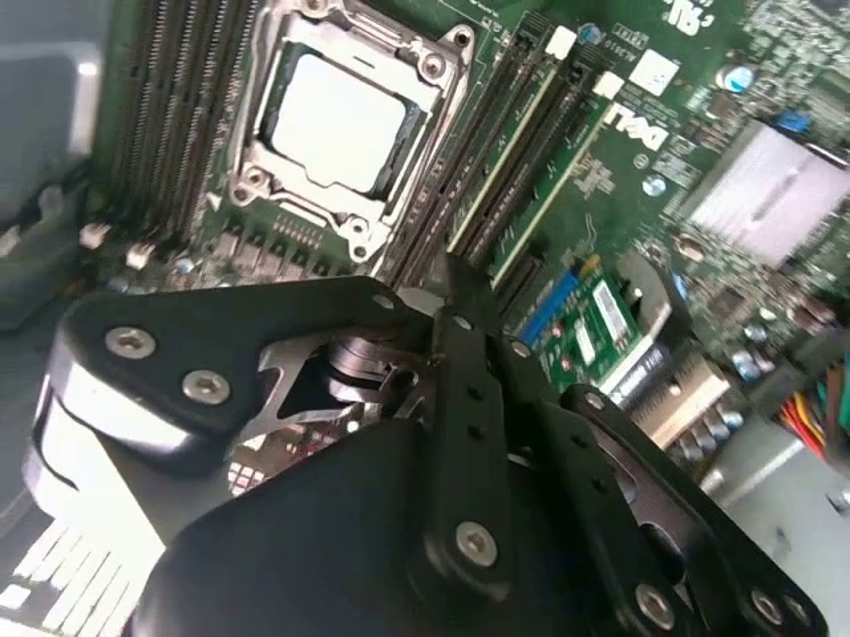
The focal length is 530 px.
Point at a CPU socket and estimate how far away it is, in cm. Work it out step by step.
Pixel: (349, 106)
Edges: (240, 106), (436, 149)
Size in the image = sqrt((436 - 240)^2 + (149 - 106)^2) = 201 px
Actual size: about 7.8 cm
Distance from the camera = focal length * actual size / size in the image = 530 * 7.8 / 201 = 20.6 cm
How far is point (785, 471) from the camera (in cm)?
23.3
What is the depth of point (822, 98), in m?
0.188
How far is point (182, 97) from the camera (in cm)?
20.4
